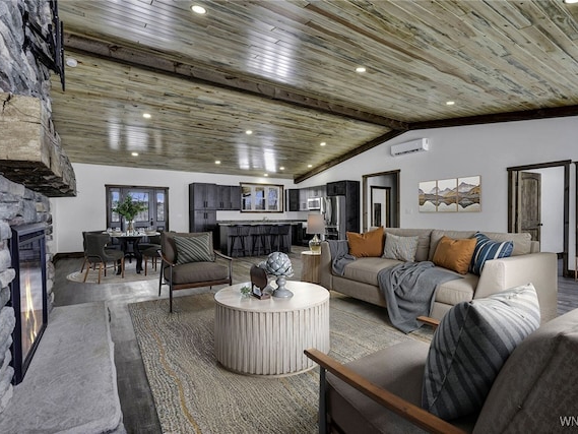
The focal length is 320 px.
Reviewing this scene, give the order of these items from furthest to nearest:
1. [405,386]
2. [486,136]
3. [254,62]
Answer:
[486,136] → [254,62] → [405,386]

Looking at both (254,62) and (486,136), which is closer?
(254,62)

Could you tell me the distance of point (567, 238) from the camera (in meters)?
5.14

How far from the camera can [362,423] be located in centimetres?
117

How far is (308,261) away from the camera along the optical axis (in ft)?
15.0

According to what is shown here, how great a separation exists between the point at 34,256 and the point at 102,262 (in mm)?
3525

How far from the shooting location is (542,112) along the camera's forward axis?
501 cm

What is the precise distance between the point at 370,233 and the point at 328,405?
3087 millimetres

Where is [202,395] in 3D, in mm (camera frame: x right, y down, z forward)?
(-532, 1103, 1977)

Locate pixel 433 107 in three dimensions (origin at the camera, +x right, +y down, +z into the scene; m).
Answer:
(2.48, -1.88, 5.41)

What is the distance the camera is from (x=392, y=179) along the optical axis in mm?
9281

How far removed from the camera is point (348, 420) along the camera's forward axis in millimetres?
1244

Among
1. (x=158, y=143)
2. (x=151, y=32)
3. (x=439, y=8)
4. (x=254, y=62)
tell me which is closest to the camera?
(x=439, y=8)

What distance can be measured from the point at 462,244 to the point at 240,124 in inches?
169

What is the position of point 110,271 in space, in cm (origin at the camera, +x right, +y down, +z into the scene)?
(-340, 104, 613)

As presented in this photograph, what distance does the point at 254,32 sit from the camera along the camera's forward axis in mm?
3027

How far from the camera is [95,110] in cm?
502

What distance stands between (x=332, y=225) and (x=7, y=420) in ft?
25.9

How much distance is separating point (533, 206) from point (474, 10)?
5.47 metres

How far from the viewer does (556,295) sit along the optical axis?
3.13m

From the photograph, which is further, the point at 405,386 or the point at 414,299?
the point at 414,299

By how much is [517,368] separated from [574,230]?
5.87 metres

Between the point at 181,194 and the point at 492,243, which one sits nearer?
the point at 492,243
